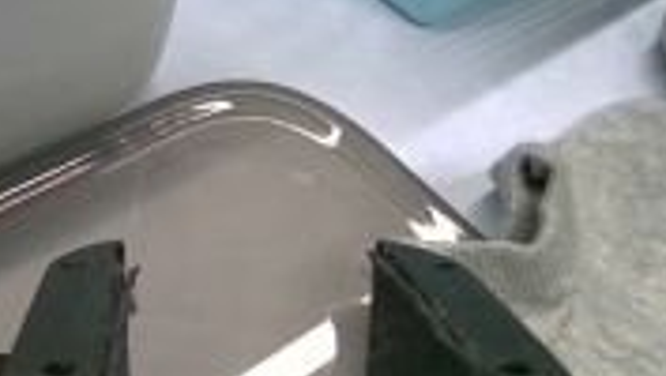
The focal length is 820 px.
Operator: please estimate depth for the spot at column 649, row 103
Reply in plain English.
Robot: Judging by eye, the spot at column 649, row 103 is 9.5 in from the camera.
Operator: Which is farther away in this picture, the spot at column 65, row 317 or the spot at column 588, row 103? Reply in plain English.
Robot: Between the spot at column 588, row 103 and the spot at column 65, row 317, the one that lies farther from the camera is the spot at column 588, row 103.
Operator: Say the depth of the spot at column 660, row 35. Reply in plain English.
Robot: Seen from the camera, the spot at column 660, row 35 lies at a depth of 10.9 in.
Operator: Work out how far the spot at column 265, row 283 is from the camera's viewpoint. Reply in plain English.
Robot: The spot at column 265, row 283 lies at roughly 6.9 in from the camera.
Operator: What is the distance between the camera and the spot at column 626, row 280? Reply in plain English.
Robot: The estimated depth of the spot at column 626, row 280 from the camera is 7.9 in.
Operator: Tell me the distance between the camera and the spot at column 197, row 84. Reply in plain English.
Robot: The z-distance from the camera to the spot at column 197, row 84 is 8.4 in.
